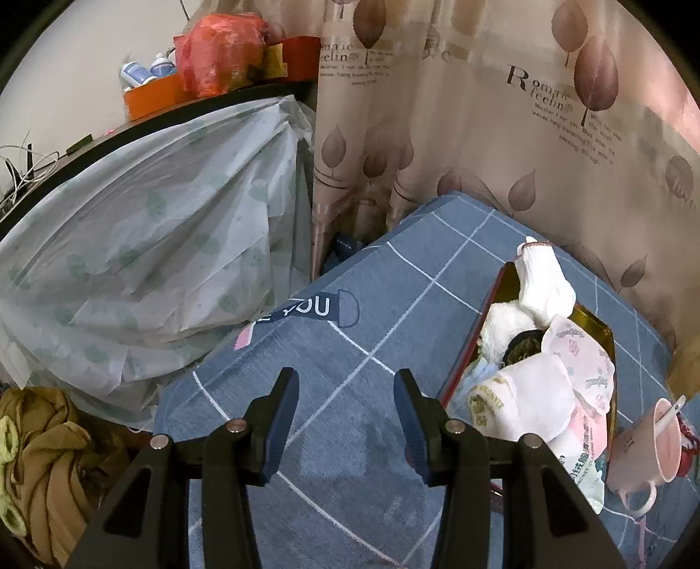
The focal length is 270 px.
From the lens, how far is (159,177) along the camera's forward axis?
0.385m

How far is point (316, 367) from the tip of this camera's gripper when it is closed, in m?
0.096

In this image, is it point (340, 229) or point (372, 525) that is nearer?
point (372, 525)

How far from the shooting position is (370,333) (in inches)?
9.84

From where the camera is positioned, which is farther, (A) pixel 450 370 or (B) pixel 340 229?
(B) pixel 340 229

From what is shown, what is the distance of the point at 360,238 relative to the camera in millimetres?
742

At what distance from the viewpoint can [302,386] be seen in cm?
20.9

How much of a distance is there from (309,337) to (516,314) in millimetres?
192

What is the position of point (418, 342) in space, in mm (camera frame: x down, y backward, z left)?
(38, -248, -70)

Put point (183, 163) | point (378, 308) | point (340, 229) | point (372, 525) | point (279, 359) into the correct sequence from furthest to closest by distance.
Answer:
1. point (340, 229)
2. point (183, 163)
3. point (378, 308)
4. point (279, 359)
5. point (372, 525)

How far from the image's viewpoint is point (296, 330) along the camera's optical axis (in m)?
0.238

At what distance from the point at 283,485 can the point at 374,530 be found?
7.3 cm

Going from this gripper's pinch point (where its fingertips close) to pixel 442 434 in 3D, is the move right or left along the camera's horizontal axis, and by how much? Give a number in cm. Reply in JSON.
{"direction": "right", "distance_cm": 3.1}

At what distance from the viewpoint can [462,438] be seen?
0.068 meters

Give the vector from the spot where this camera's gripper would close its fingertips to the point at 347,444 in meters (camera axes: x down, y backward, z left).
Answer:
(0.072, -0.051, -0.002)

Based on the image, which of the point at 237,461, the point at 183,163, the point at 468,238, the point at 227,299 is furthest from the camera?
the point at 227,299

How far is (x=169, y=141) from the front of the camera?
35.7 cm

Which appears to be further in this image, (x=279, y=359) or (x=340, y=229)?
(x=340, y=229)

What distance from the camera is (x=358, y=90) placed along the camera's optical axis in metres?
0.387

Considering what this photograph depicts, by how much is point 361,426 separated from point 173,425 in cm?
15.3

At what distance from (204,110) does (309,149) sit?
276 millimetres

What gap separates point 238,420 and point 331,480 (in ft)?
0.411

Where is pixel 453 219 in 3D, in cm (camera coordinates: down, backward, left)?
(-13.4, -39.4, -17.5)

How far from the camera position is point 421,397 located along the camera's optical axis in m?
0.093

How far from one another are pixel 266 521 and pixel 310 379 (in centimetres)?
12.2

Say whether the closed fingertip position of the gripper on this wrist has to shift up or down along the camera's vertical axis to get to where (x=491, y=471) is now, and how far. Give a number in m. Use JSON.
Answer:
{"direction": "down", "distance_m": 0.018}

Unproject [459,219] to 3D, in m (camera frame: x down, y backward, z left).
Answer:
(-0.136, -0.398, -0.187)
